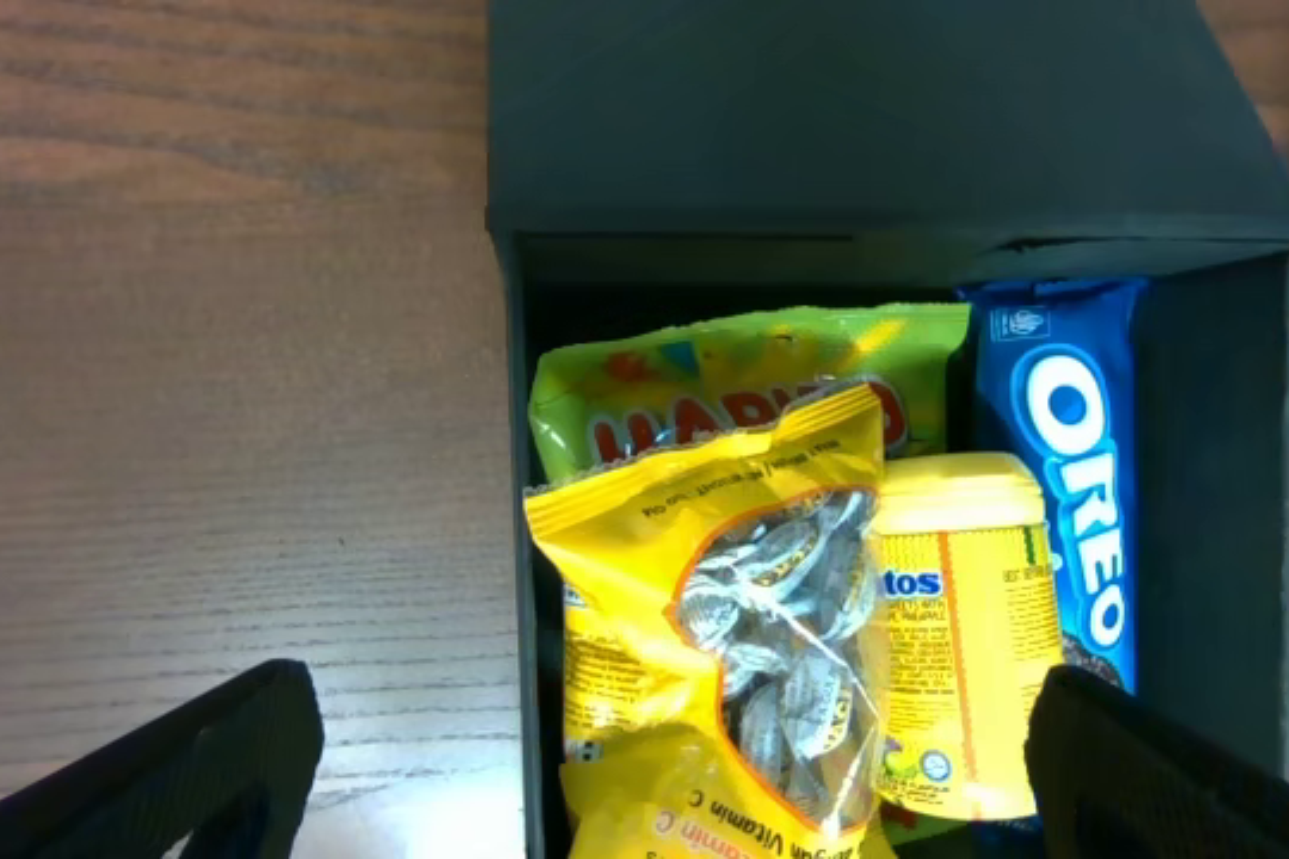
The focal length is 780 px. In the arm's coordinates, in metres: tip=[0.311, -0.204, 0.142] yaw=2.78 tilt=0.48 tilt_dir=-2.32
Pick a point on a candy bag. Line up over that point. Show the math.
Candy bag: at (719, 597)
Going straight down, the gripper lands at: (612, 608)
Gap right in the image ≈ 0.021 m
Gap up in the image ≈ 0.001 m
Image right, in the arm's axes = (cos(yaw), sin(yaw)) = (cos(2.78), sin(2.78)) = (-0.935, 0.354)
Image up, in the arm's axes = (-sin(yaw), cos(yaw)) = (-0.354, -0.935)
Move = gap right * image right + gap up * image up = 0.021 * (-0.935, 0.354) + 0.001 * (-0.354, -0.935) = (-0.020, 0.006) m
New position = tip + move = (0.311, -0.204) + (-0.020, 0.006) = (0.291, -0.198) m
Length of the move = sqrt((-0.020)^2 + 0.006^2) = 0.021 m
Lined up already (within 0.02 m)? 0.021 >= 0.02, so no
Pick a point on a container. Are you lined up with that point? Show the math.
Container: at (853, 108)
Going straight down, the gripper lands at: (612, 608)
Gap right in the image ≈ 0.057 m
Gap up in the image ≈ 0.106 m
Image right, in the arm's axes = (cos(yaw), sin(yaw)) = (cos(2.78), sin(2.78)) = (-0.935, 0.354)
Image up, in the arm's axes = (-sin(yaw), cos(yaw)) = (-0.354, -0.935)
Move = gap right * image right + gap up * image up = 0.057 * (-0.935, 0.354) + 0.106 * (-0.354, -0.935) = (-0.091, -0.079) m
New position = tip + move = (0.311, -0.204) + (-0.091, -0.079) = (0.220, -0.283) m
Length of the move = sqrt((-0.091)^2 + (-0.079)^2) = 0.121 m
Lined up (within 0.02 m)? 0.121 >= 0.02, so no
